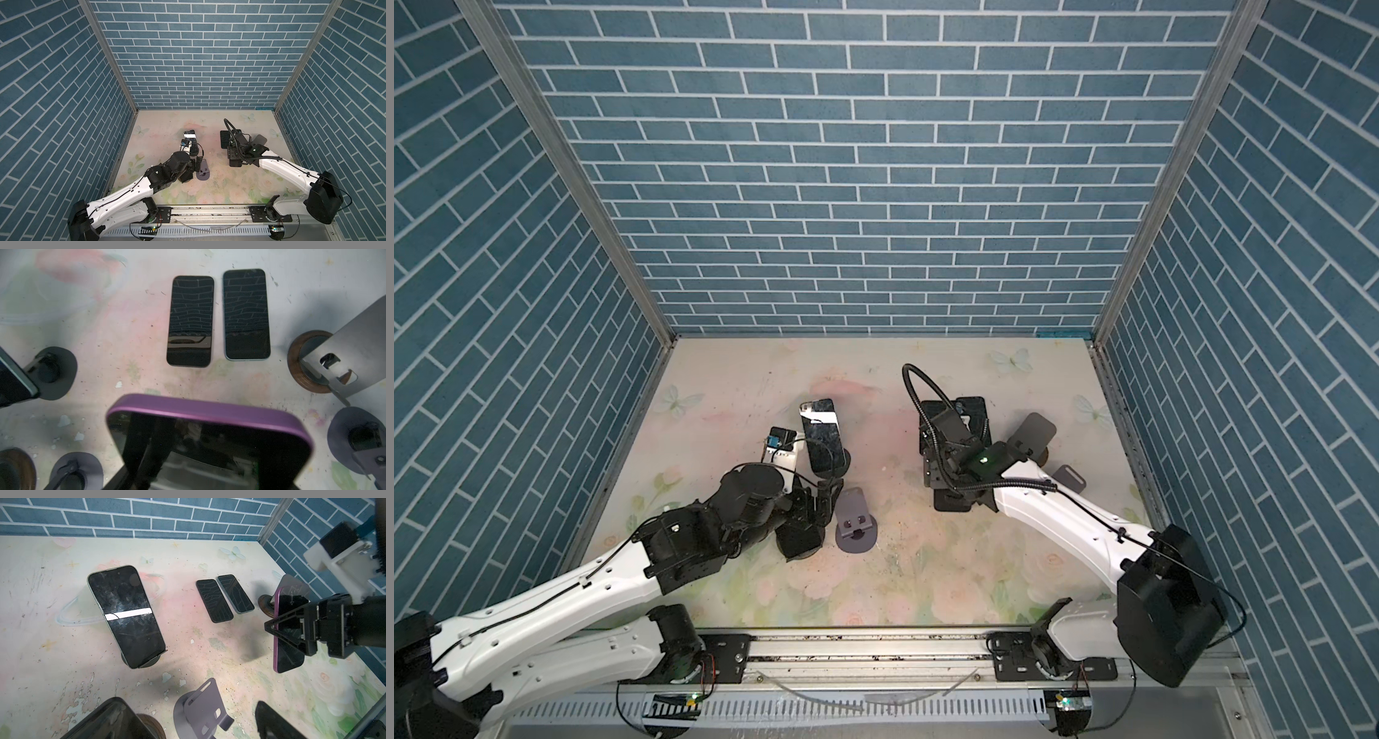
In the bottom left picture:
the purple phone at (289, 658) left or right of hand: Right.
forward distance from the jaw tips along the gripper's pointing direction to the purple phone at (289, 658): 6 inches.
